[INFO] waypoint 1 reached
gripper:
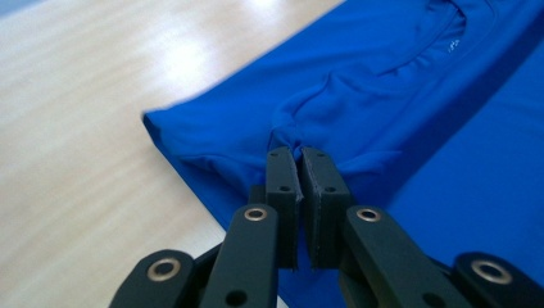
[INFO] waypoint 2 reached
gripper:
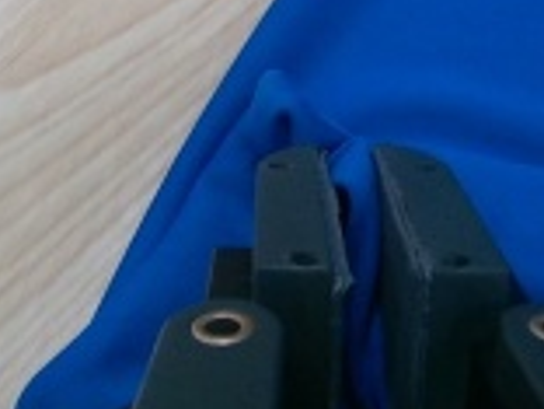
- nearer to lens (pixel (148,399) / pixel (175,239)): pixel (148,399)
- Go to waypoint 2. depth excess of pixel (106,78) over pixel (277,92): 2.8 cm
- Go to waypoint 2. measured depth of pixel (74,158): 13.2 cm
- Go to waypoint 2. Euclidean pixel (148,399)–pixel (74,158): 7.7 cm
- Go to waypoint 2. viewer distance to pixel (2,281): 12.3 cm
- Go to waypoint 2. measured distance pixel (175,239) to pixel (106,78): 5.2 cm
